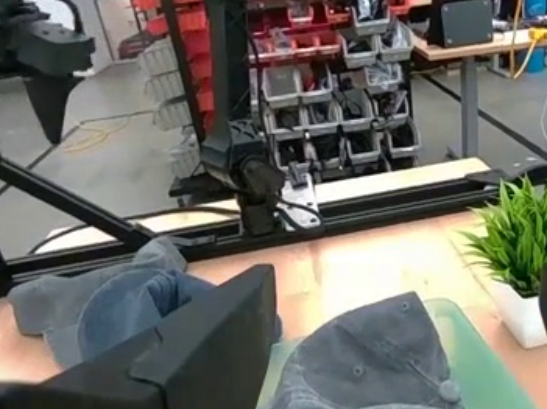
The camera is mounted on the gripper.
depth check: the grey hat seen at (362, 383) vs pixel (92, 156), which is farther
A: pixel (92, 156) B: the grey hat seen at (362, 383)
A
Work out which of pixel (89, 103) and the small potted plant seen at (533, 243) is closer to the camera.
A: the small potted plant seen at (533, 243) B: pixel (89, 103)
A
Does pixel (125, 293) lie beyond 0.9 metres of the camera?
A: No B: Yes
A
